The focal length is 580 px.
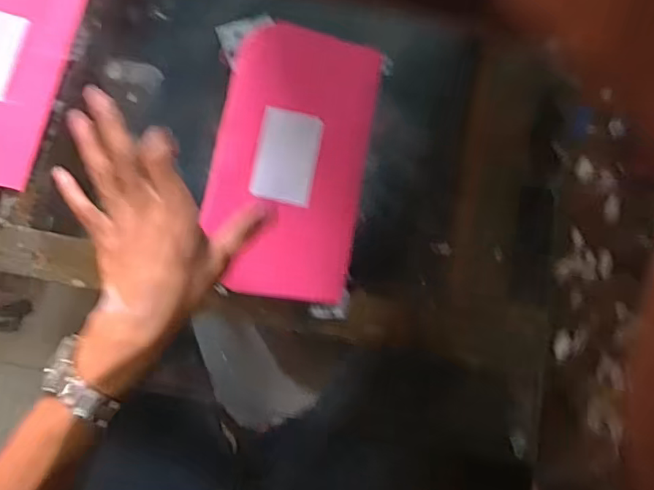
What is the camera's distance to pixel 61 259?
0.46 metres

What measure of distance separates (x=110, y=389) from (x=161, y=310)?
2.34 inches

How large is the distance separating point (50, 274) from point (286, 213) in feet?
0.69

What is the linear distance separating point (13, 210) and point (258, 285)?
497 millimetres

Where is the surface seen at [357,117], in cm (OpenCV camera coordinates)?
(2.1, -11.2, 51.6)

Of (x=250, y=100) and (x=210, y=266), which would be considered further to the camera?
(x=250, y=100)

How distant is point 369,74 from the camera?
1.695ft

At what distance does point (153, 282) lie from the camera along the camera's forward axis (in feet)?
1.23

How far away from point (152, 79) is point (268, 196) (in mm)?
522

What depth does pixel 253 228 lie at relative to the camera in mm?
429

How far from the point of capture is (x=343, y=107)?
0.51m

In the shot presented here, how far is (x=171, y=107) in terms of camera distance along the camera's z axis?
36.89 inches

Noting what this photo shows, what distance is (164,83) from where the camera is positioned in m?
0.91

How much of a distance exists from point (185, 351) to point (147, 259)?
0.34m

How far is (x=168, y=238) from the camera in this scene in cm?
38.7

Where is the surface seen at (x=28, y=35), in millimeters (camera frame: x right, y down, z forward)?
(-261, -184, 454)

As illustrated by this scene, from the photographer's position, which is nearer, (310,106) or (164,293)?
(164,293)

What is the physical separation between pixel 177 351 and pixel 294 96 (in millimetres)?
351

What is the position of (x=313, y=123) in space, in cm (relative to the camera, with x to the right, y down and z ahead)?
(-1.7, -10.7, 50.6)

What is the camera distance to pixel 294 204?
0.50 metres

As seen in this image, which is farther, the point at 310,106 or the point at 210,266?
the point at 310,106
